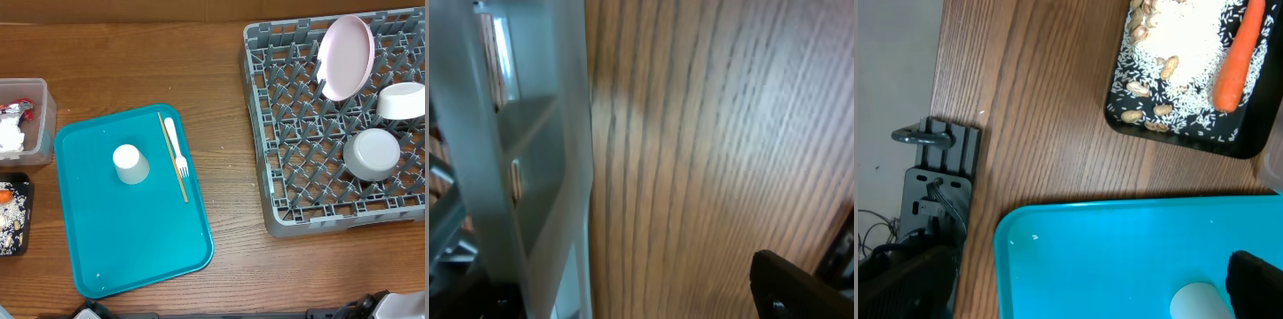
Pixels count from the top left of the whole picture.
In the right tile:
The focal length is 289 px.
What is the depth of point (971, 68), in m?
0.308
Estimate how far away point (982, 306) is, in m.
0.373
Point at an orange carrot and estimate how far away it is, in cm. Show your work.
Position in the image: (1239, 57)
Edges: (1227, 51), (1251, 58)
Span in the image = √((1251 - 1227)² + (58 - 51)²) = 25 px
Physical span ≈ 2.6 cm
Distance from the camera = focal length × physical span / span in the image = 289 × 2.6 / 25 = 30.1 cm
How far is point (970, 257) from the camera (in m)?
0.356
